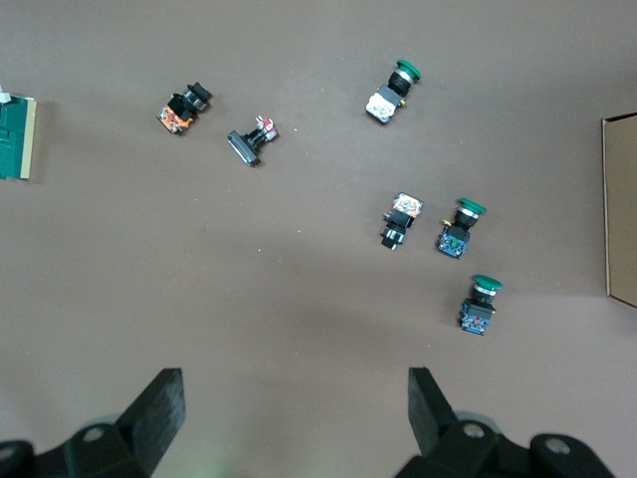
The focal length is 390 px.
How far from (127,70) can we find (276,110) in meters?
0.232

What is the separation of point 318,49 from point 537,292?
0.464 m

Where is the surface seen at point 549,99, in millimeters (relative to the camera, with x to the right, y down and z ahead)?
(307, -190, 511)

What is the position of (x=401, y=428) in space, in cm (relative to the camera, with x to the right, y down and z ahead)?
(12.6, 29.4, 59.8)

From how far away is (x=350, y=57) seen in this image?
1.742 feet

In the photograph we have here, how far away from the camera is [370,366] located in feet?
1.936

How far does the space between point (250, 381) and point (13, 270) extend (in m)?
0.437

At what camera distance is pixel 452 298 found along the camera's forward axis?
0.562 meters

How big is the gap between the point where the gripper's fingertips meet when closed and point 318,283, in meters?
0.417

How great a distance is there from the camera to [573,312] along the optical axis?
1.791 ft

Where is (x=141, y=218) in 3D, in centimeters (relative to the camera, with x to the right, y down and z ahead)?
(-27.9, -3.4, 59.7)

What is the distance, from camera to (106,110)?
57.8 centimetres

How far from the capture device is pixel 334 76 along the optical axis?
537 millimetres

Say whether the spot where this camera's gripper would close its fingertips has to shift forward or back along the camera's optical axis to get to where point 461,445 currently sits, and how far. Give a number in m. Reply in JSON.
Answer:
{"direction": "back", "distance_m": 0.065}

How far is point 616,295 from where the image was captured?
20.46 inches

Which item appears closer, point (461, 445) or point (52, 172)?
point (461, 445)

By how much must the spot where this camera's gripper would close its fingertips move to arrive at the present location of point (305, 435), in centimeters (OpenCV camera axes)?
(-1.5, 25.5, 45.4)

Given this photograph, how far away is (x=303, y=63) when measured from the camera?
0.539m

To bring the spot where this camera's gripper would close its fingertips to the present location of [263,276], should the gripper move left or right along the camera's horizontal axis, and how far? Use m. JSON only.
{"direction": "left", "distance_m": 0.077}

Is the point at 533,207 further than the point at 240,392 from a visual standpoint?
No

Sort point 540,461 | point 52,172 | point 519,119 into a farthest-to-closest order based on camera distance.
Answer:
point 52,172 > point 519,119 > point 540,461

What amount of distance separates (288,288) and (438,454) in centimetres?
50.0

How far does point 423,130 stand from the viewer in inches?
21.05

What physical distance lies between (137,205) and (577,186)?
64.0 cm

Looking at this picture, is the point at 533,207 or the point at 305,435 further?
the point at 305,435

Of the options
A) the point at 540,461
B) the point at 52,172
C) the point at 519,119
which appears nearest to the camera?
the point at 540,461

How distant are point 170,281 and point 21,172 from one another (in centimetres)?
28.5
